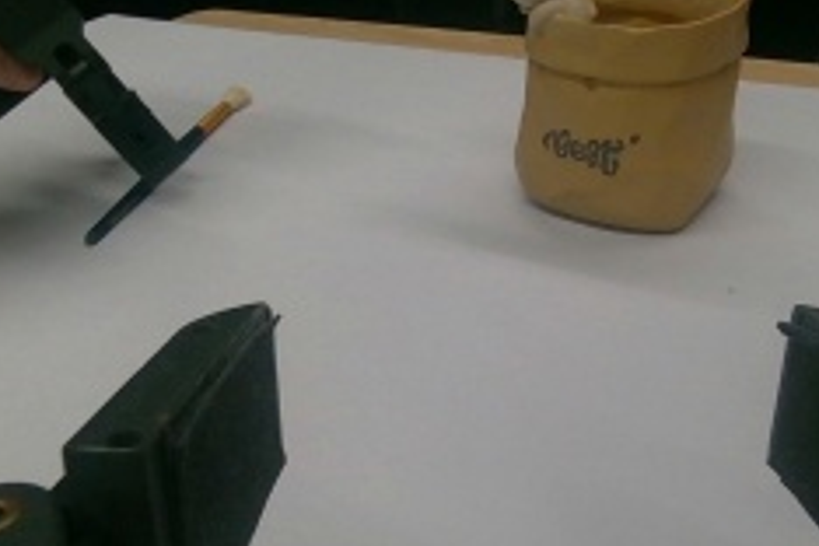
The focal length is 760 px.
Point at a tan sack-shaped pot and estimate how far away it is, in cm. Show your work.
Position in the image: (624, 148)
Edges: (528, 86), (729, 111)
Size in the image = √((729 - 528)² + (111 - 86)²) = 203 px
Real size ≈ 7.2 cm
Distance = focal length · real size / size in the image = 760 · 7.2 / 203 = 27.0 cm
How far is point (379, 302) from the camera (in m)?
0.271
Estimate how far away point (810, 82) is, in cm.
44.0
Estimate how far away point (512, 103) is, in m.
0.410
